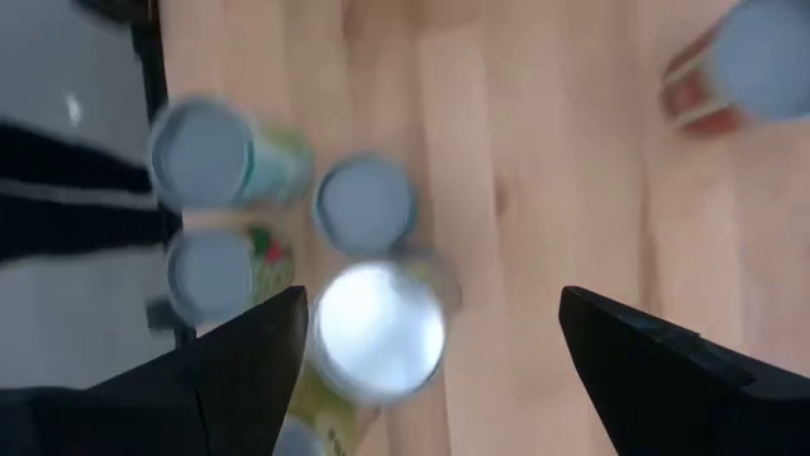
Along the tool axis, the bright-topped can seen at x=376, y=328 sits beyond the tool tip by 6.6 cm.
The TCP must translate sideways to align with the bright-topped can seen at x=376, y=328, by 2.2 cm left.
To bring the jaws onto the bright-topped can seen at x=376, y=328 vertically in the wrist view, the gripper should travel 5.3 cm down.
